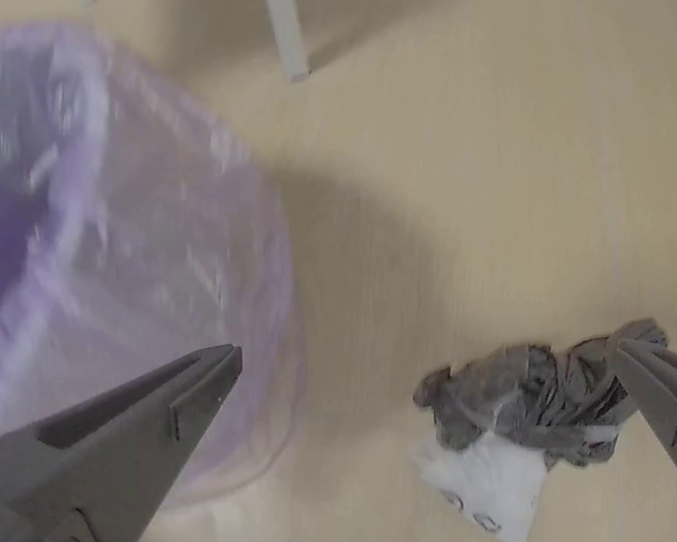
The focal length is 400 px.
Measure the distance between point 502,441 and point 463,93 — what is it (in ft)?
1.161

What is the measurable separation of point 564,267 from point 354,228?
19.7 cm

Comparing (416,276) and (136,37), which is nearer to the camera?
(416,276)

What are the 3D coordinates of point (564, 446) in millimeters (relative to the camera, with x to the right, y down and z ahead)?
(101, 90, 174)

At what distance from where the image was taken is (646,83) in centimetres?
37.7

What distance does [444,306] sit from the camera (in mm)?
344

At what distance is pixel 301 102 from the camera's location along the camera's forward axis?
17.13 inches

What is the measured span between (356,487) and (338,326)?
0.422 feet

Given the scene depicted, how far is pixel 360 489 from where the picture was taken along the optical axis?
1.016 ft

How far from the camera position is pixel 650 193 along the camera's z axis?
338 mm

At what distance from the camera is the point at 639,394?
0.082 metres

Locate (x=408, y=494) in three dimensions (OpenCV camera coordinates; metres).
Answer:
(0.046, 0.173, 0.303)

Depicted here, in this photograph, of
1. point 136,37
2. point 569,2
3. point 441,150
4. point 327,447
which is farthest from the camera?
point 136,37

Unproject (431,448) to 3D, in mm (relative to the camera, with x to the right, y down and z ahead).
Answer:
(59, 123, 274)

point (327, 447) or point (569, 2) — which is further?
point (569, 2)

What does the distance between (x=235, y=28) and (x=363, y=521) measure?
0.576 meters

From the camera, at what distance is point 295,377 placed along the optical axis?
1.134 ft

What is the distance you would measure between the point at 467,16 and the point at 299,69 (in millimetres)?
245

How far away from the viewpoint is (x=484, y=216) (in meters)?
0.362

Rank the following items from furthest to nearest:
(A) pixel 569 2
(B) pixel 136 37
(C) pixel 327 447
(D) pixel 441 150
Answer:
(B) pixel 136 37 > (A) pixel 569 2 > (D) pixel 441 150 > (C) pixel 327 447

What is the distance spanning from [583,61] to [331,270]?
406 mm

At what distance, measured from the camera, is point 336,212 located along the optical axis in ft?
1.265
